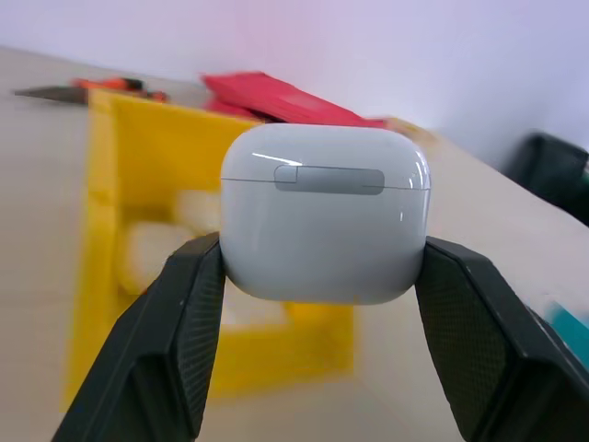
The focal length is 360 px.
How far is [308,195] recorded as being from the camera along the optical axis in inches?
3.33

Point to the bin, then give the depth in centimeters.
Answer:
(101,230), 14.4 centimeters

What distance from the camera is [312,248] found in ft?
0.283

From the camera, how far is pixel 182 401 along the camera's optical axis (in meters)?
0.063

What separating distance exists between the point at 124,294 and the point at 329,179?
0.156 meters

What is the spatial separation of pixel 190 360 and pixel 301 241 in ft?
0.116

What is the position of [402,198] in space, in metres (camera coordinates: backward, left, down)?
(-0.084, -0.025, -0.006)

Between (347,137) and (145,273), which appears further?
(145,273)

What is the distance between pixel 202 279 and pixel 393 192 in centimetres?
4.7

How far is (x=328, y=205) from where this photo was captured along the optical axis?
3.34 inches

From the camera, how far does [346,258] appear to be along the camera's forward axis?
3.40 inches

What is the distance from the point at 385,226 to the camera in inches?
3.34

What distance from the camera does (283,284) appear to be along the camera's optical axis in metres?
0.089

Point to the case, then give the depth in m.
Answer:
(327,211), 0.085 m

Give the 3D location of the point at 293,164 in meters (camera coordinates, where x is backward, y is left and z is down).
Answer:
(-0.084, 0.000, -0.013)

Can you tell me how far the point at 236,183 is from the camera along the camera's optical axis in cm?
8.6

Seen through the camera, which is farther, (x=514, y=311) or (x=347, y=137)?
(x=347, y=137)

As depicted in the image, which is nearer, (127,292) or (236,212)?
(236,212)

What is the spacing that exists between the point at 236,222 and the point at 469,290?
0.171ft
